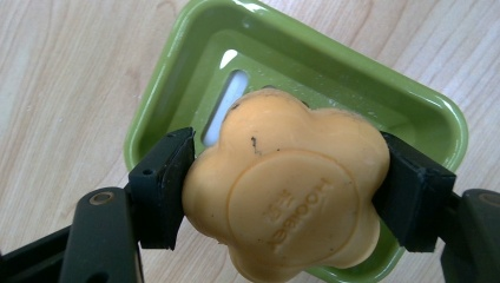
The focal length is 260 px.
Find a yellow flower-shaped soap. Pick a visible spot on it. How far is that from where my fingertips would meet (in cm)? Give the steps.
Where the fingertips would meet: pixel (272, 146), depth: about 11.2 cm
Yellow flower-shaped soap: pixel (282, 184), depth: about 6.0 cm
Ahead = object depth - fingertip depth = 6.0 - 11.2 = -5.2 cm
Right of the fingertips: about -0.2 cm
Down from the fingertips: about 0.8 cm
Total distance = sqrt(ahead^2 + right^2 + down^2) = sqrt((-5.2)^2 + (-0.2)^2 + 0.8^2) = 5.3 cm
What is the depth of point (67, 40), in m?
0.14
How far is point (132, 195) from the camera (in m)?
0.07
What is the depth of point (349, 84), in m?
0.11
